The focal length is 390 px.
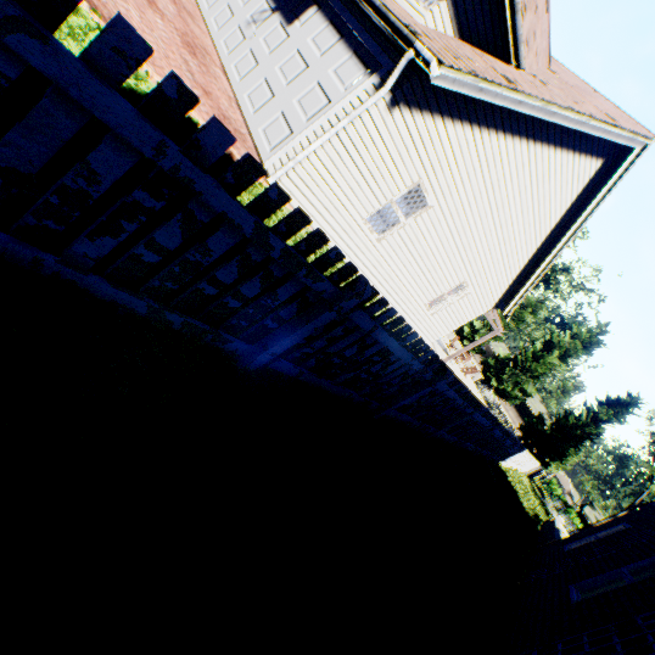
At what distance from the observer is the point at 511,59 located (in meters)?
8.18

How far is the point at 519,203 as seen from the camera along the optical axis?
1038 cm

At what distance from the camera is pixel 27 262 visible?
1836mm

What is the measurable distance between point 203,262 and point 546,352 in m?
43.7

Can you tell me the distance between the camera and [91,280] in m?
2.03

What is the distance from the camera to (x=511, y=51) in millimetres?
8053

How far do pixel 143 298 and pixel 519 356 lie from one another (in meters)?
42.1

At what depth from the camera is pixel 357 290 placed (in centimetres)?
276

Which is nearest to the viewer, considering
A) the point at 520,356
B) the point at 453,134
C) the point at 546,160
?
the point at 453,134

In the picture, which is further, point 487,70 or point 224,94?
point 224,94

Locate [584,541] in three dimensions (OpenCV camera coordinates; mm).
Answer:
(6624, 5486, 9492)

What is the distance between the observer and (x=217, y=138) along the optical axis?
5.56ft

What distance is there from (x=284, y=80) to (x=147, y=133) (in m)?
8.59

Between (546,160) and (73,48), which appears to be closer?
(73,48)

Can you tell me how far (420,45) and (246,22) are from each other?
21.5 ft

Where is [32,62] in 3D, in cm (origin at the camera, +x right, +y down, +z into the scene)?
(-92, -82, 129)

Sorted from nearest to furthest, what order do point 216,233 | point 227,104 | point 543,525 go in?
point 216,233 → point 227,104 → point 543,525

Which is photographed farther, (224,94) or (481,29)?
(224,94)

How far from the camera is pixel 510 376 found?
38408mm

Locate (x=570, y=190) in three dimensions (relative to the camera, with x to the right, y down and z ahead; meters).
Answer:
(6.74, -3.79, 10.62)

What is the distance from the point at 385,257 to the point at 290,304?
8018mm

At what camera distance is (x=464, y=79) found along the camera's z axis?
6.54 metres

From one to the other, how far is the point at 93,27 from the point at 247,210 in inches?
175
